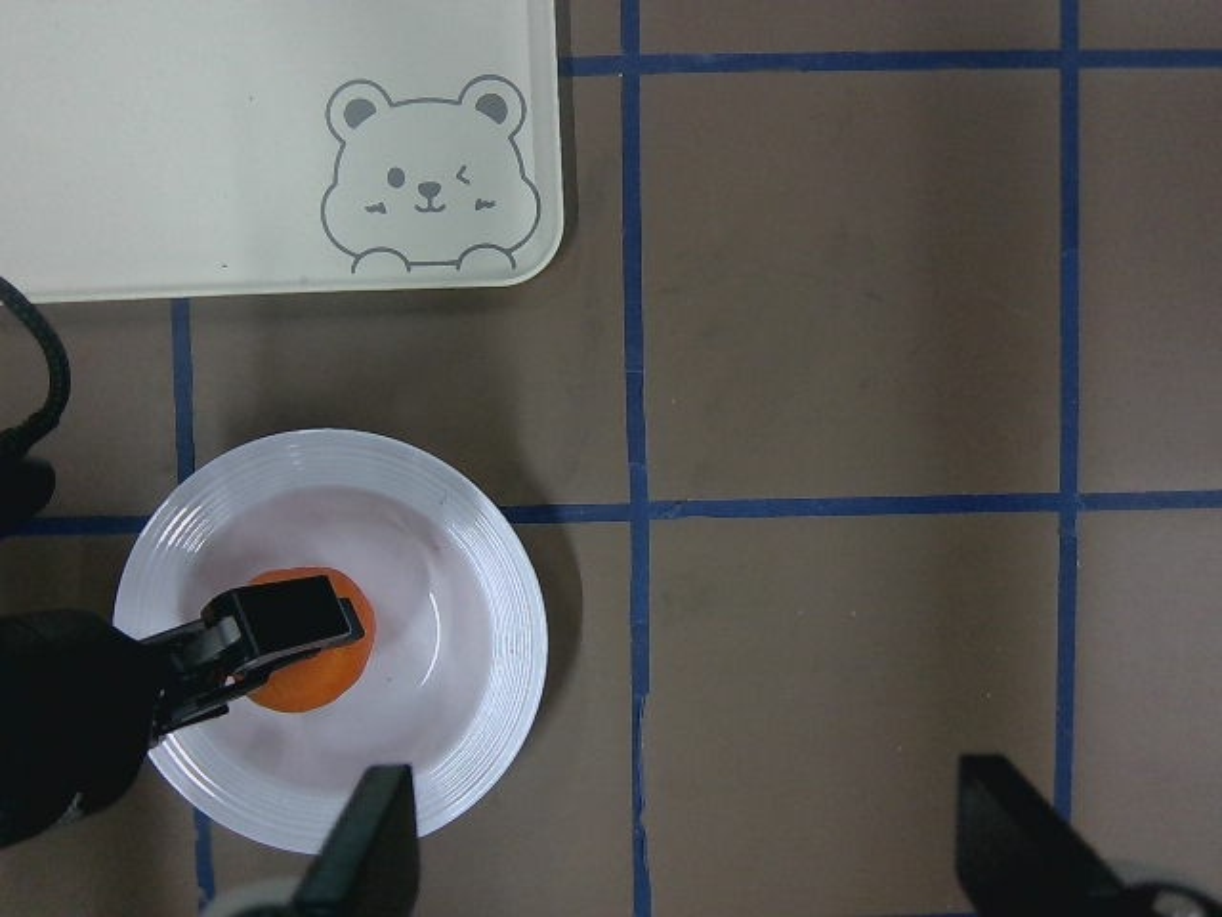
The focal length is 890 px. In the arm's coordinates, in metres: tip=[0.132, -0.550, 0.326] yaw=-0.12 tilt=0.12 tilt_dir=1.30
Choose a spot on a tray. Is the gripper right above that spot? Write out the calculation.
Tray: at (222, 144)
Spot straight below the gripper: (630, 566)
Offset right in the image: about -0.210 m
Offset up in the image: about 0.231 m
Image right, in the arm's axes = (cos(yaw), sin(yaw)) = (cos(-0.12), sin(-0.12)) = (0.993, -0.120)
Image up, in the arm's axes = (-sin(yaw), cos(yaw)) = (0.120, 0.993)
Move = offset right * image right + offset up * image up = -0.210 * (0.993, -0.120) + 0.231 * (0.120, 0.993) = (-0.181, 0.255) m
Goal = tip + move = (0.132, -0.550) + (-0.181, 0.255) = (-0.049, -0.295) m
Length of the move = sqrt((-0.181)^2 + 0.255^2) = 0.313 m
Lined up (within 0.02 m)? 0.313 >= 0.02, so no
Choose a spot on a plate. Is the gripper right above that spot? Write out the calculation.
Plate: at (363, 505)
Spot straight below the gripper: (630, 566)
Offset right in the image: about -0.140 m
Offset up in the image: about 0.039 m
Image right, in the arm's axes = (cos(yaw), sin(yaw)) = (cos(-0.12), sin(-0.12)) = (0.993, -0.120)
Image up, in the arm's axes = (-sin(yaw), cos(yaw)) = (0.120, 0.993)
Move = offset right * image right + offset up * image up = -0.140 * (0.993, -0.120) + 0.039 * (0.120, 0.993) = (-0.134, 0.056) m
Goal = tip + move = (0.132, -0.550) + (-0.134, 0.056) = (-0.002, -0.494) m
Length of the move = sqrt((-0.134)^2 + 0.056^2) = 0.145 m
Lined up (within 0.02 m)? 0.145 >= 0.02, so no
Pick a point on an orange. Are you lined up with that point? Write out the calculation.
Orange: at (302, 686)
Spot straight below the gripper: (630, 566)
Offset right in the image: about -0.159 m
Offset up in the image: about -0.045 m
Image right, in the arm's axes = (cos(yaw), sin(yaw)) = (cos(-0.12), sin(-0.12)) = (0.993, -0.120)
Image up, in the arm's axes = (-sin(yaw), cos(yaw)) = (0.120, 0.993)
Move = offset right * image right + offset up * image up = -0.159 * (0.993, -0.120) + (-0.045) * (0.120, 0.993) = (-0.163, -0.026) m
Goal = tip + move = (0.132, -0.550) + (-0.163, -0.026) = (-0.031, -0.576) m
Length of the move = sqrt((-0.163)^2 + (-0.026)^2) = 0.165 m
Lined up (within 0.02 m)? 0.165 >= 0.02, so no
